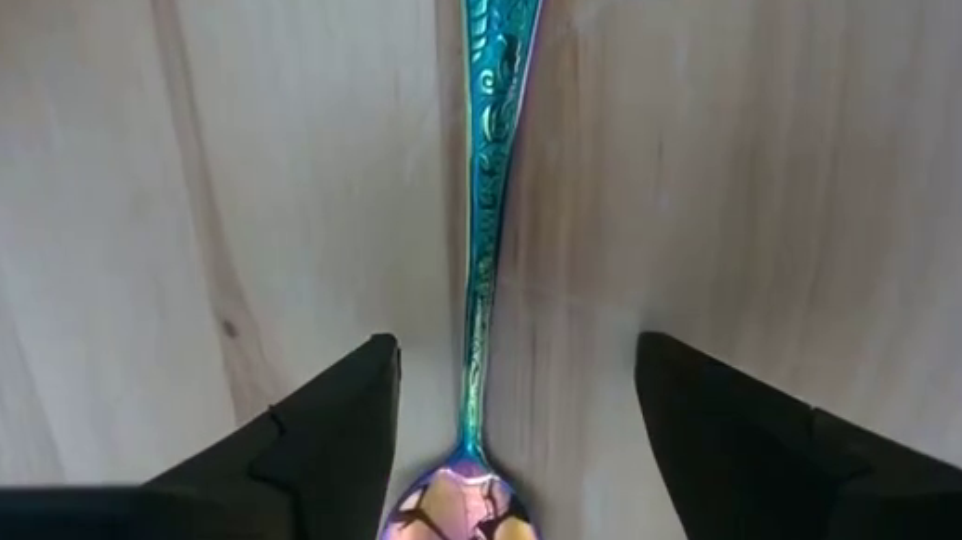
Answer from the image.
How far must I translate sideways so my jaws align with the spoon seen at x=483, y=236? Use inches.
Answer: 0.3 inches left
Up or down in the image to point at the spoon seen at x=483, y=236?
Answer: up
